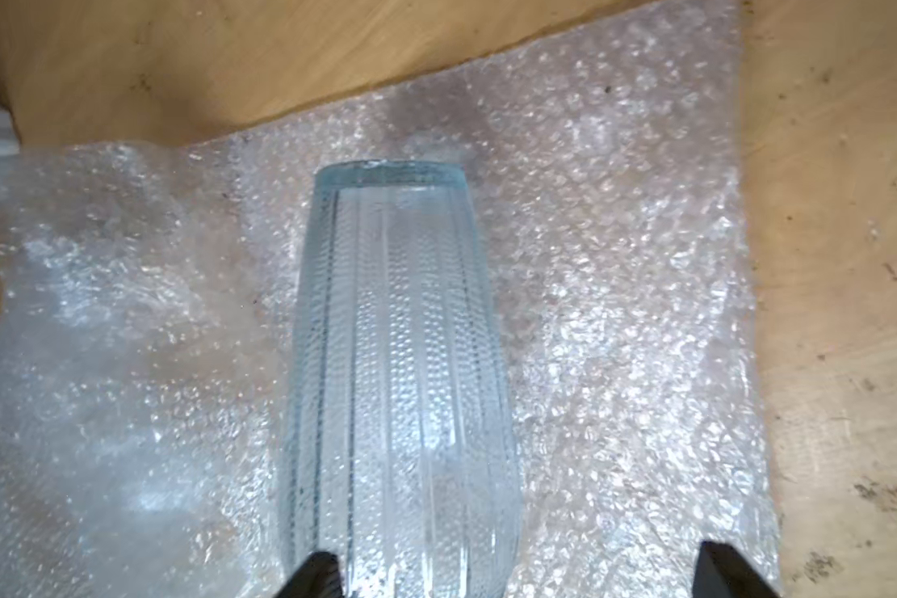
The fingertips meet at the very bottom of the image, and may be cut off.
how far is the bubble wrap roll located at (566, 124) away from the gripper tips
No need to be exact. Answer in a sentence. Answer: The distance from the fingertips to the bubble wrap roll located at (566, 124) is 19 centimeters.
